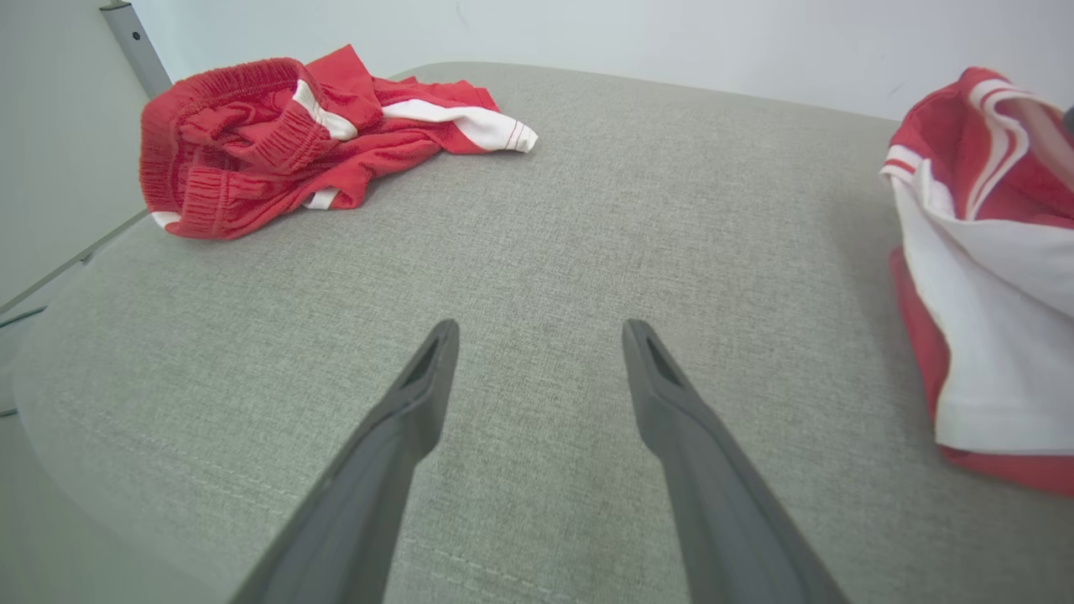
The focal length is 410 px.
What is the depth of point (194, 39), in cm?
65.8
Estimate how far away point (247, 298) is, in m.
0.197
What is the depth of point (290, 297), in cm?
19.5
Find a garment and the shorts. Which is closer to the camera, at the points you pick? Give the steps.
Garment: pixel (991, 335), depth ~ 13.9 cm
Shorts: pixel (276, 143), depth ~ 19.7 cm
Depths: 13.9 < 19.7
Closer to the camera: garment
